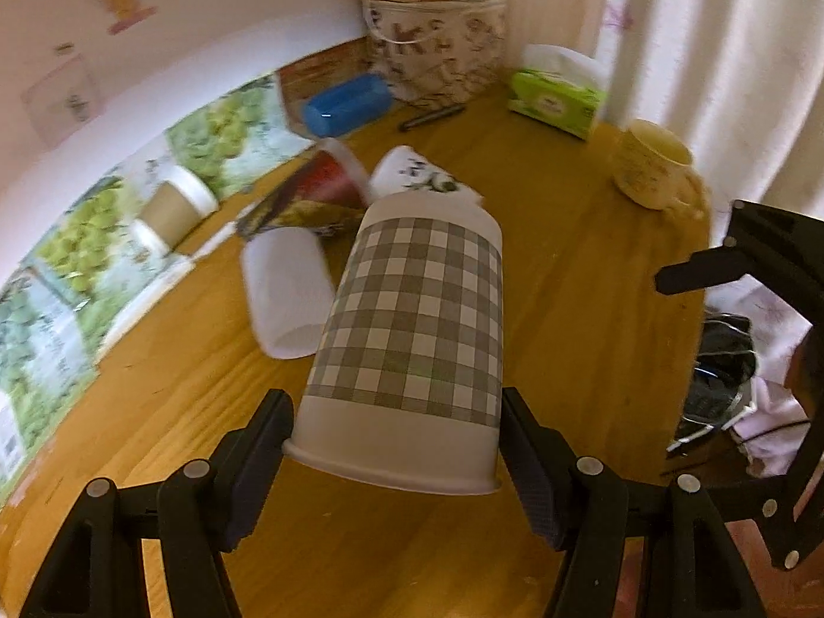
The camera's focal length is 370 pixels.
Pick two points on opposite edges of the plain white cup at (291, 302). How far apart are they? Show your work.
Real size ≈ 9.9 cm
Edge pixels: (279, 228), (301, 357)
Apparent size = sqrt((301 - 279)^2 + (357 - 228)^2) = 131 px
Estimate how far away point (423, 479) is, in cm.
7.3
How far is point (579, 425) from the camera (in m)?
0.230
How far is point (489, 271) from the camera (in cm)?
10.6
